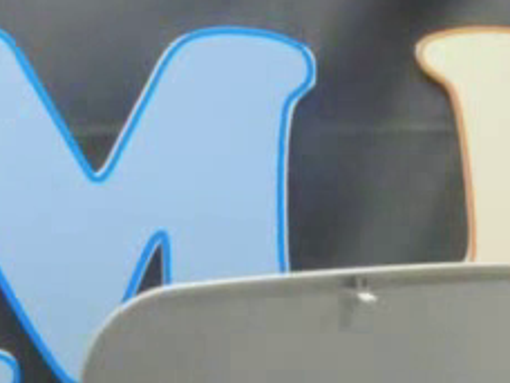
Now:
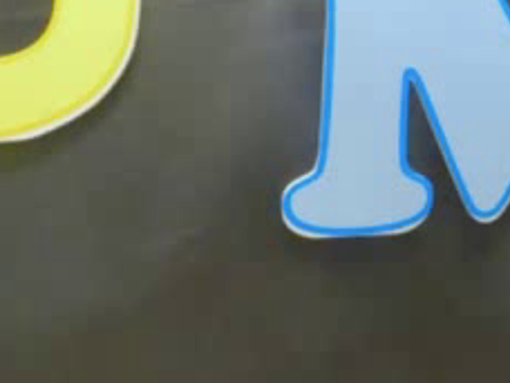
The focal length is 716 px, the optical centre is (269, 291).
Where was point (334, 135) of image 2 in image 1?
out of view
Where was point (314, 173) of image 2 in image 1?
out of view
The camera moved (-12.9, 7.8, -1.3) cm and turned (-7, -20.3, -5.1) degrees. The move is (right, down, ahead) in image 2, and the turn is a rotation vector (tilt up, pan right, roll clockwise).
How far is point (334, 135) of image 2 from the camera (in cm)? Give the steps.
In image 1: out of view, so can't triangulate
Estimated depth ≈ 52.8 cm
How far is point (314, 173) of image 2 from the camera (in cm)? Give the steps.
In image 1: out of view, so can't triangulate
Estimated depth ≈ 53.8 cm
